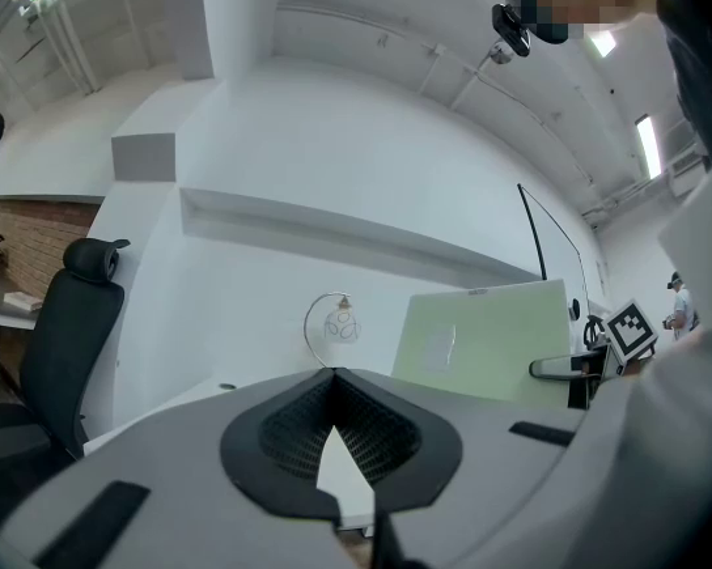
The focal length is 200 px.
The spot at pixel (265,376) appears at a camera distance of 70.4 centimeters.
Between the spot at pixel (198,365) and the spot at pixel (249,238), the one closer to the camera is the spot at pixel (198,365).
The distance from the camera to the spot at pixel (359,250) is 95.3 centimeters.
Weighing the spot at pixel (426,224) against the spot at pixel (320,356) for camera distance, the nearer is the spot at pixel (320,356).
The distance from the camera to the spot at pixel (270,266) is 80.5 centimeters.
